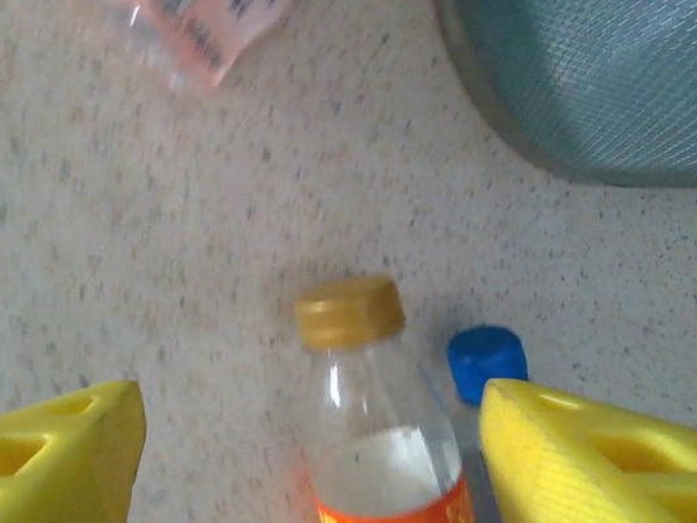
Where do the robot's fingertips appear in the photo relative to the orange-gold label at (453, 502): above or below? Above
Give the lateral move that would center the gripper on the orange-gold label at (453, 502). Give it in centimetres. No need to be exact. Right by 5 centimetres
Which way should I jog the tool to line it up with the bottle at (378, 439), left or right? Right
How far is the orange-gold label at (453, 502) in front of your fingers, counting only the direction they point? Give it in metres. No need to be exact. About 0.04 metres
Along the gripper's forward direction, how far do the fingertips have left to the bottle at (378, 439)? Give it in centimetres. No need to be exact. About 6 centimetres
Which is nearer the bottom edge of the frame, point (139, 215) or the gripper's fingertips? The gripper's fingertips
